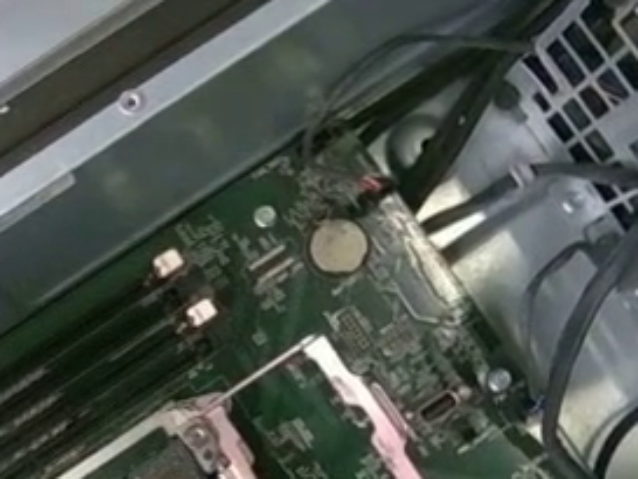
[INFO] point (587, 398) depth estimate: 35.7 centimetres.
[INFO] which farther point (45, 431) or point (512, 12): Point (512, 12).
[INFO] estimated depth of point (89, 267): 31.7 centimetres.
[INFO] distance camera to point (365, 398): 27.9 centimetres.
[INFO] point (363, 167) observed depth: 34.8 centimetres.
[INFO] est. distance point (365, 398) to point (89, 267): 10.7 centimetres.
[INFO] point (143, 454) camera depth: 31.2 centimetres.
